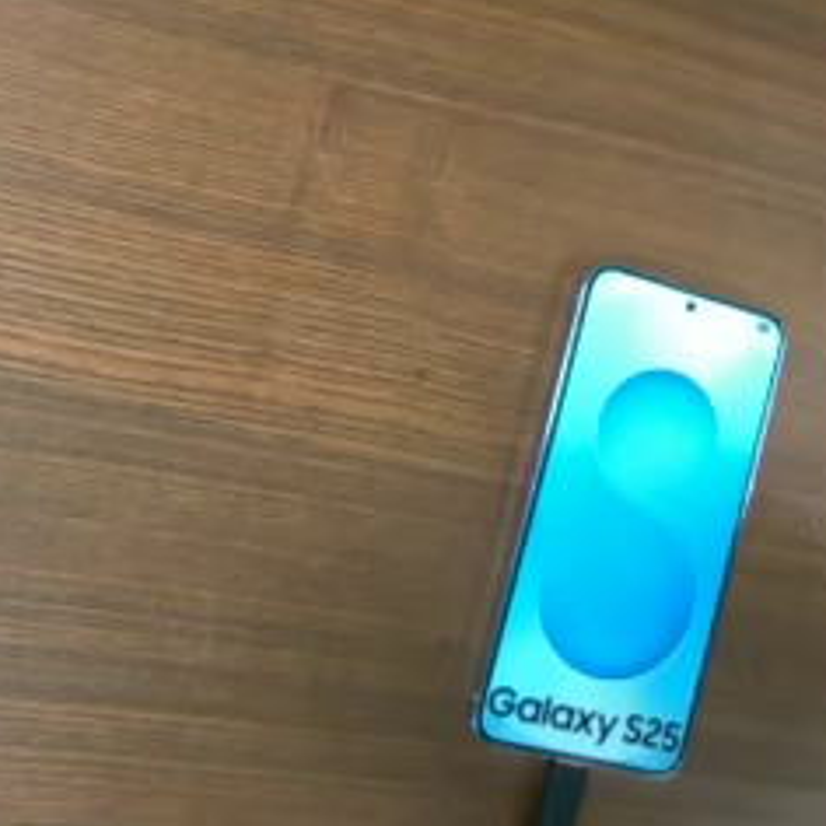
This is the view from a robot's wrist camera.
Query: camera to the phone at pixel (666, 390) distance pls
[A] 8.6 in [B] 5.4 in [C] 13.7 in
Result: C
